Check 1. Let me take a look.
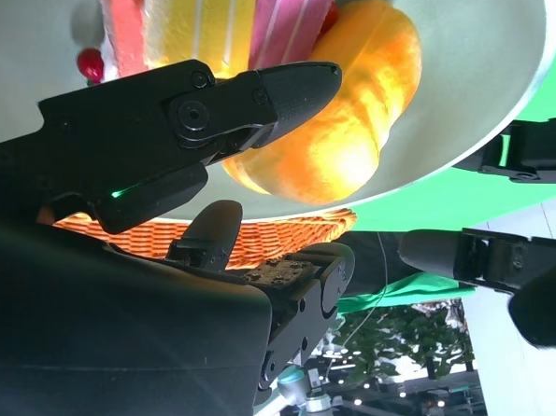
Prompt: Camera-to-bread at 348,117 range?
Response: about 126 millimeters

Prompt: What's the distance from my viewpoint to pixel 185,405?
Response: about 63 millimeters

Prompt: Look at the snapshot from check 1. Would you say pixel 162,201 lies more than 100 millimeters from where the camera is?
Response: no

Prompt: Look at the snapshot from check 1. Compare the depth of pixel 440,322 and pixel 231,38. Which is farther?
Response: pixel 440,322

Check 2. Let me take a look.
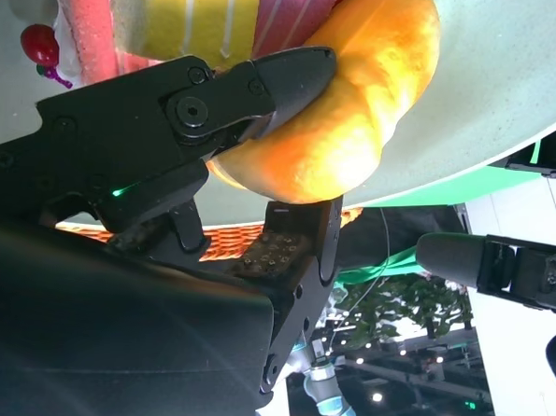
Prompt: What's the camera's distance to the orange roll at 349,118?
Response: about 100 millimeters

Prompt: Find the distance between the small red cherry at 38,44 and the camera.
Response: about 124 millimeters

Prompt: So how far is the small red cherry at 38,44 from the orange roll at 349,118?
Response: about 111 millimeters

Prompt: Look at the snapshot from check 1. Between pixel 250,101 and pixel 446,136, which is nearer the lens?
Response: pixel 250,101

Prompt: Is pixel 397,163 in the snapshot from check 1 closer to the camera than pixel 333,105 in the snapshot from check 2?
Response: no

